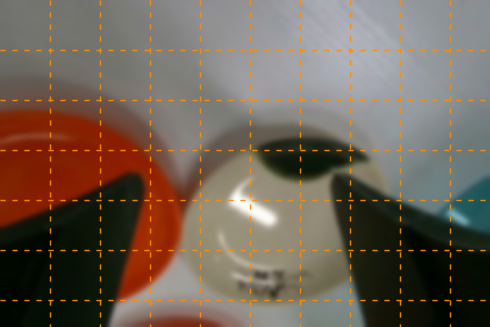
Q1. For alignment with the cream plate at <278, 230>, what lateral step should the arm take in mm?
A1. Right by 29mm

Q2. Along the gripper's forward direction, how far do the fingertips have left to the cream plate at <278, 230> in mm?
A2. 19mm

